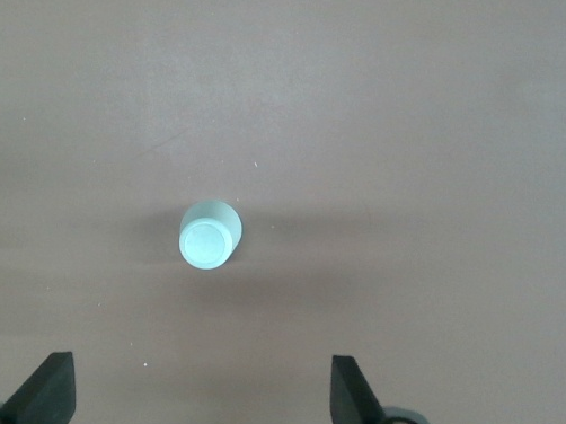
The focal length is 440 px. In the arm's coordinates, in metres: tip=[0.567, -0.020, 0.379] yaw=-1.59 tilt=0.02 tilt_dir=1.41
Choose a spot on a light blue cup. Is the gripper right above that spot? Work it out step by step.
Light blue cup: at (212, 228)
Where the gripper would land: (229, 230)
Offset right in the image ≈ -0.017 m
Offset up in the image ≈ 0.005 m
Image right, in the arm's axes = (cos(yaw), sin(yaw)) = (cos(-1.59), sin(-1.59)) = (-0.019, -1.000)
Image up, in the arm's axes = (-sin(yaw), cos(yaw)) = (1.000, -0.019)
Move = offset right × image right + offset up × image up = -0.017 × (-0.019, -1.000) + 0.005 × (1.000, -0.019) = (0.005, 0.017) m
New position = tip + move = (0.567, -0.020) + (0.005, 0.017) = (0.572, -0.003) m
Length of the move = √(0.005² + 0.017²) = 0.018 m
Lined up (within 0.02 m)? 0.018 < 0.02, so yes
